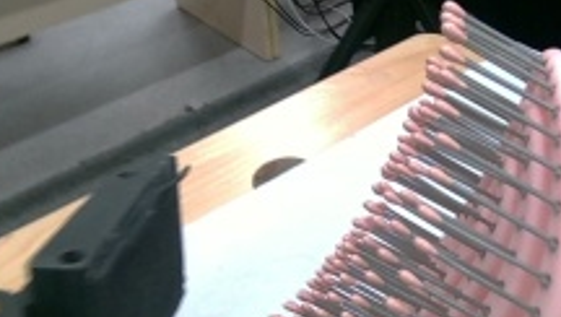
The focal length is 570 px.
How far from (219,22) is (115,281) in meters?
1.910

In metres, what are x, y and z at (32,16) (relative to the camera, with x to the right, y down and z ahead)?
(-0.555, -0.318, 1.287)

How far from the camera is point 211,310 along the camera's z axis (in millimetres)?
310

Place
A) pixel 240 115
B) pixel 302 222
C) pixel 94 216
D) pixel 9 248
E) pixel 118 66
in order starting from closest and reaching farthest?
pixel 94 216 → pixel 302 222 → pixel 9 248 → pixel 240 115 → pixel 118 66

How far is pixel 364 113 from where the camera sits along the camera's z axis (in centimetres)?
46.8

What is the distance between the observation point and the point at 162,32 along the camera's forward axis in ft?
6.474

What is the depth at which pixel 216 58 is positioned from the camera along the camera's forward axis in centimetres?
179.2

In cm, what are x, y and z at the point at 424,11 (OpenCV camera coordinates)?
(37.5, -38.1, 144.8)

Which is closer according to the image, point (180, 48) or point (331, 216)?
point (331, 216)

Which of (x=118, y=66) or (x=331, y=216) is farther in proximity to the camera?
(x=118, y=66)

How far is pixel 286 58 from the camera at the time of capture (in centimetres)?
175.6

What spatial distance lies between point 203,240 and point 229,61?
1473 millimetres

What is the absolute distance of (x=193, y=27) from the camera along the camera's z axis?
197.9 centimetres

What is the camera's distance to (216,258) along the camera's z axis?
33.8 centimetres

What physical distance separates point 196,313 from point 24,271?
0.131m

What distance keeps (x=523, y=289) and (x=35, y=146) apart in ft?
5.246

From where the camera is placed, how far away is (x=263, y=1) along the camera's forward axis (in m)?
1.640

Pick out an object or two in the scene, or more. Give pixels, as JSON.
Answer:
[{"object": "brush", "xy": [481, 279]}]
